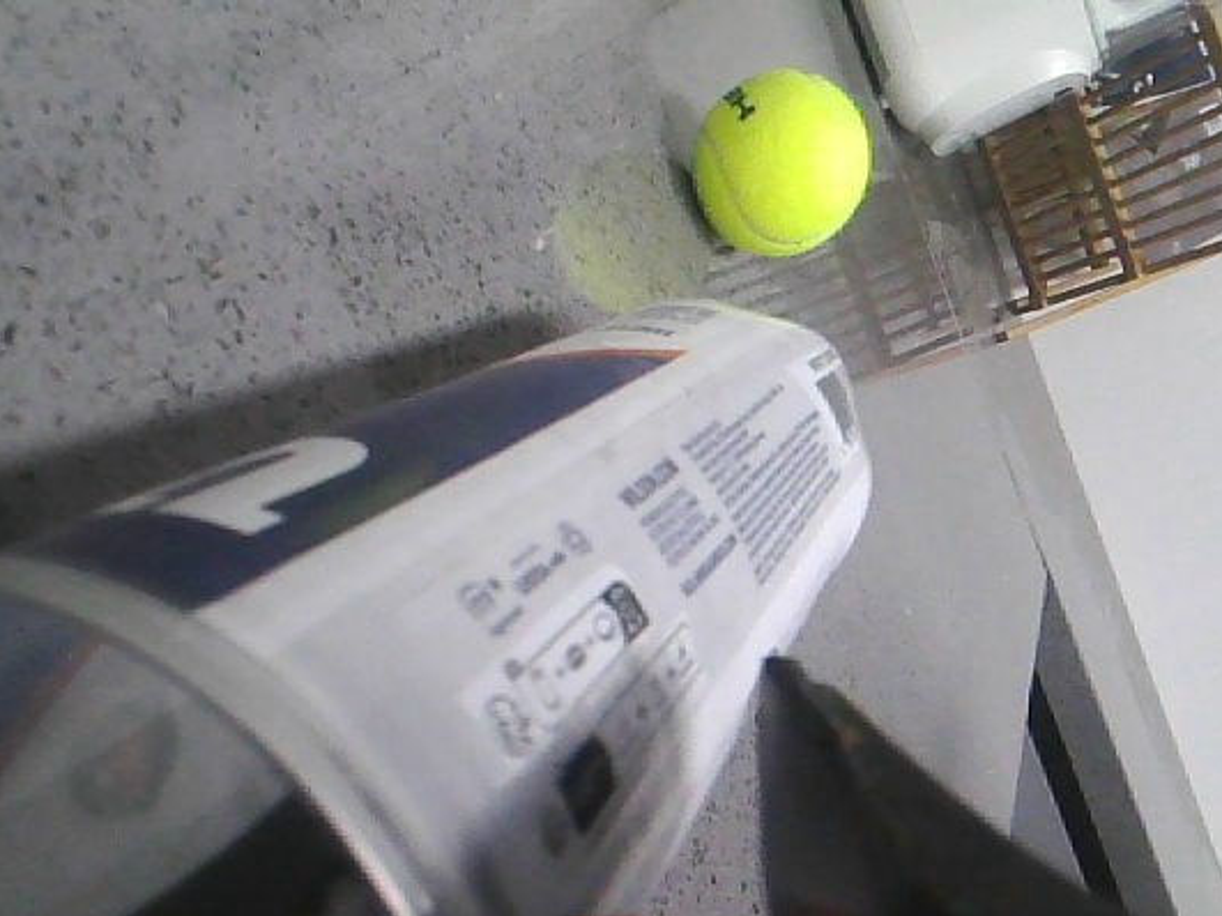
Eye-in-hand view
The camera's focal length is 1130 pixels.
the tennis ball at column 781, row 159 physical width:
6 centimetres
